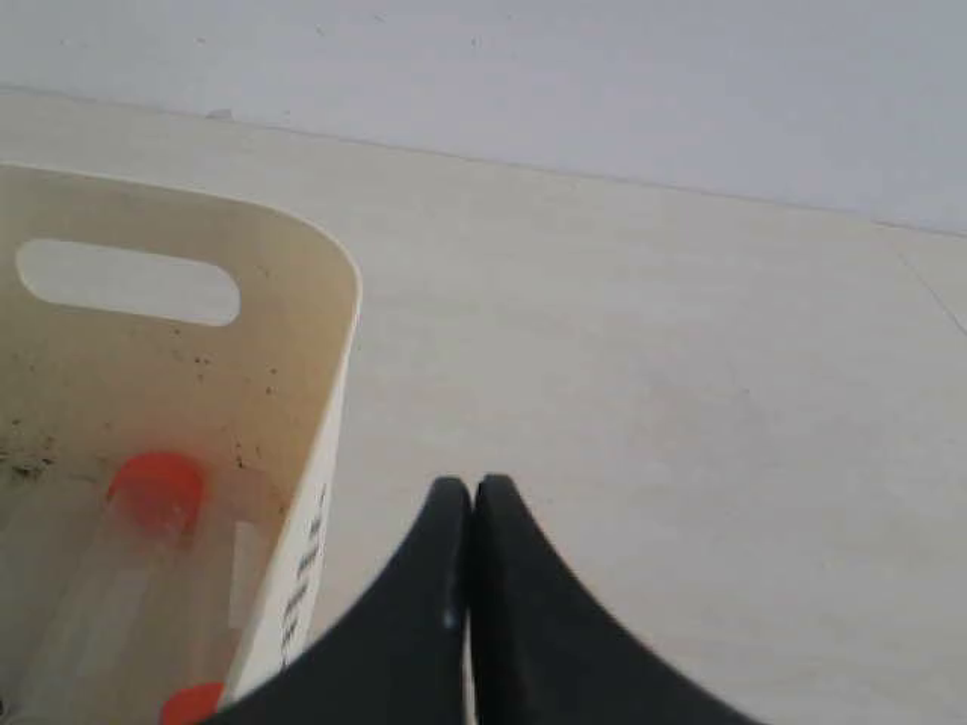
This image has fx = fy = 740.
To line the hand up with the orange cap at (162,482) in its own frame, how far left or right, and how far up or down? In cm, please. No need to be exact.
Go 13 centimeters left and 9 centimeters down.

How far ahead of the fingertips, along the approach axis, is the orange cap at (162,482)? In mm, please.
About 162 millimeters.

